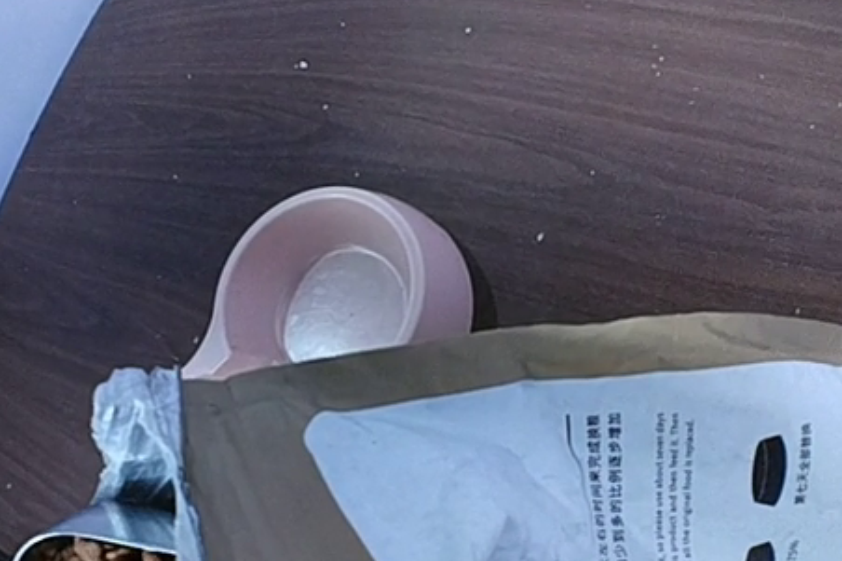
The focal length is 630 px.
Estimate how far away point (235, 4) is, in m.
0.549
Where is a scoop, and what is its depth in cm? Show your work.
Position in the image: (339, 273)
Opposite edges: (217, 292), (457, 249)
Size in pixels = √((457 - 217)² + (292 - 249)²) = 244 px
True size ≈ 15.0 cm
Depth = focal length × true size / size in pixels = 630 × 15.0 / 244 = 38.7 cm
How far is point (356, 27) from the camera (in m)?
0.475
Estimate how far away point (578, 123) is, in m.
0.375
